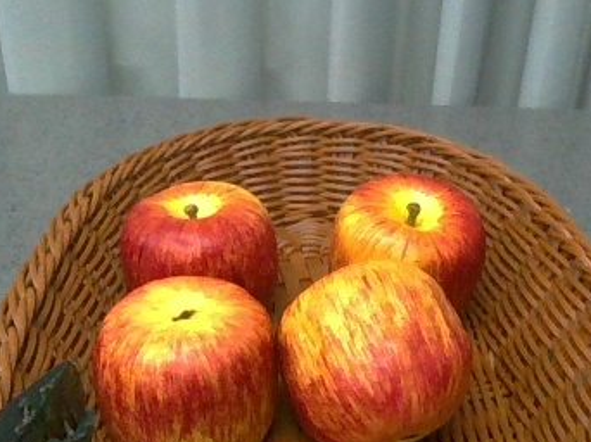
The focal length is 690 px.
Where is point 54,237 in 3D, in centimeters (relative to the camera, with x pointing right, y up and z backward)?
(-10.6, -0.7, -30.5)

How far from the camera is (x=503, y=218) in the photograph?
0.348 m

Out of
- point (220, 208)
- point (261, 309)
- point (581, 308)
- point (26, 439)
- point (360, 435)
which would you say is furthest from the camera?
point (220, 208)

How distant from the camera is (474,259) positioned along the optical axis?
0.298 m

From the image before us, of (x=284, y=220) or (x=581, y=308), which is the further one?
(x=284, y=220)

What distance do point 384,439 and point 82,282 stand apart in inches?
5.96

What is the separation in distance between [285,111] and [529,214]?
34.7 centimetres

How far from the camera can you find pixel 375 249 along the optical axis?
291mm

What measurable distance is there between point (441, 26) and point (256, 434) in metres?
0.480

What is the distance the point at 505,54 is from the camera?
25.78 inches

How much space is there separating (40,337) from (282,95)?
47.4cm

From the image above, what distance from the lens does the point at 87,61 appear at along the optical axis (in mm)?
654

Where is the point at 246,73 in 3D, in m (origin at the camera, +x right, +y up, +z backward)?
(-0.046, 0.140, -0.656)

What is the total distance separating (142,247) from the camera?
291 mm

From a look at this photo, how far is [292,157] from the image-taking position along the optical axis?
41.6cm

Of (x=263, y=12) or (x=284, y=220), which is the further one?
(x=263, y=12)

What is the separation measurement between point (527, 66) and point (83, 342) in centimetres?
50.8

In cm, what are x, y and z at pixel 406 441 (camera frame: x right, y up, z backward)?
(3.9, -7.7, -23.8)

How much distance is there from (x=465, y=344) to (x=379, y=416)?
41 mm

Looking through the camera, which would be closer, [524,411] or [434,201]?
[524,411]

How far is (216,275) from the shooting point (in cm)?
28.4

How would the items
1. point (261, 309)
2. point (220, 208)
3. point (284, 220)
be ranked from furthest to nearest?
point (284, 220) > point (220, 208) > point (261, 309)

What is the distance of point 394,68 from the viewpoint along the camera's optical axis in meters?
0.659
